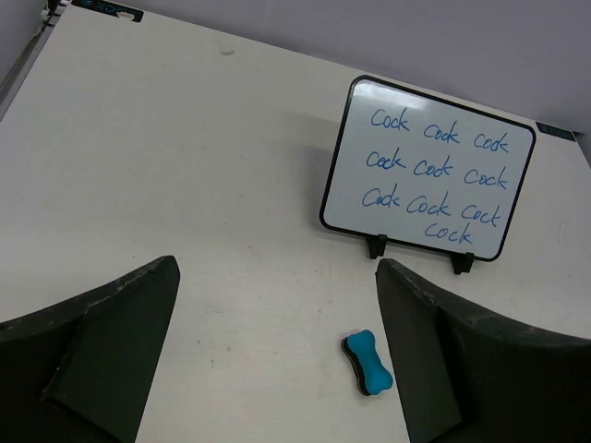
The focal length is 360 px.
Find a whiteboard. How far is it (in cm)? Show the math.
Position in the image: (428, 168)
Endpoints: (410, 244), (446, 100)
Size in pixels = √((446 - 410)² + (244 - 100)²) = 148 px
Real size ≈ 20.8 cm
Distance = focal length · real size / size in pixels = 360 · 20.8 / 148 = 50.6 cm
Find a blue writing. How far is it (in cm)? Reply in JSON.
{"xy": [379, 120], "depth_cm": 48.9}
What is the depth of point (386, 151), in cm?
49.9
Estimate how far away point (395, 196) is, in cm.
51.3
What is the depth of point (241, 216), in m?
0.502
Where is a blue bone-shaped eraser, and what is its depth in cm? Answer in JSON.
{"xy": [374, 378], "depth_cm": 42.4}
